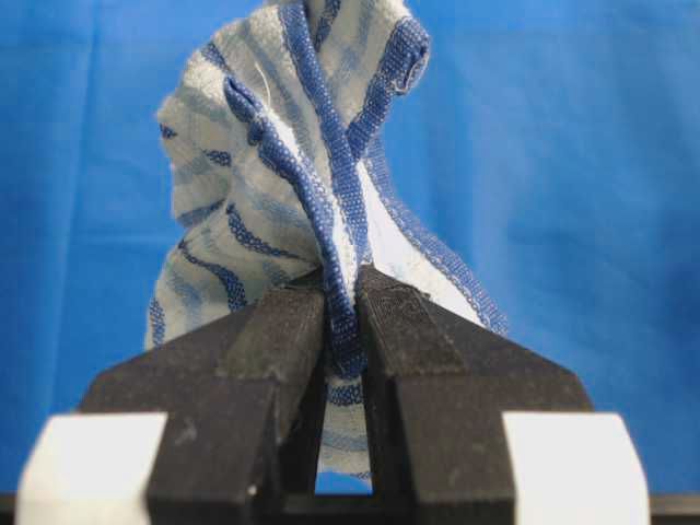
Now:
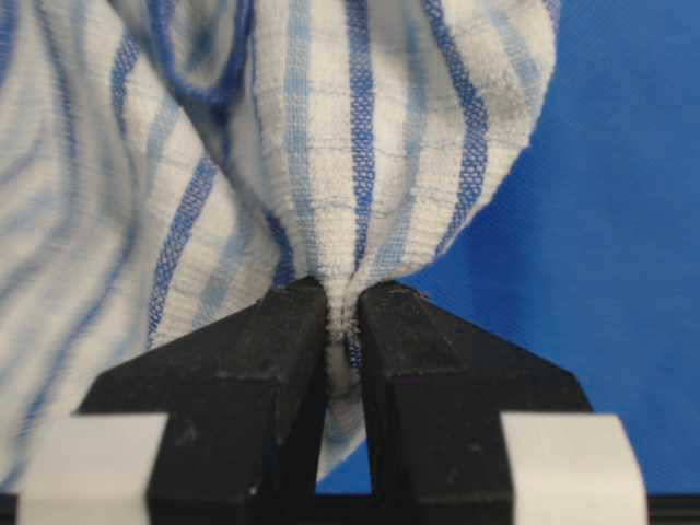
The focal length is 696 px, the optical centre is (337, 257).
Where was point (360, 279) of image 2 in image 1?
moved
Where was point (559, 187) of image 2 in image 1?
hidden
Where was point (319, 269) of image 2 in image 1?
moved
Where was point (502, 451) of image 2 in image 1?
on the gripper
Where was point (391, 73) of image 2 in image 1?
hidden
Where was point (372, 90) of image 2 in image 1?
hidden
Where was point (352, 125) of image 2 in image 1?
hidden
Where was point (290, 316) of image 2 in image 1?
on the gripper
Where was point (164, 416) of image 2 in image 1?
on the gripper
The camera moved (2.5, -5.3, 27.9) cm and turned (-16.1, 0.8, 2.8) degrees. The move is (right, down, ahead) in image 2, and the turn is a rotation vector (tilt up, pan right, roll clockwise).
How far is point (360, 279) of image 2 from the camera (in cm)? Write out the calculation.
In image 1: it moved, so can't triangulate
Depth by eye ≈ 13.4 cm
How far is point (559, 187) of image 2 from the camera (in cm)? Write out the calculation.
In image 1: hidden, so can't triangulate
Depth by eye ≈ 22.2 cm
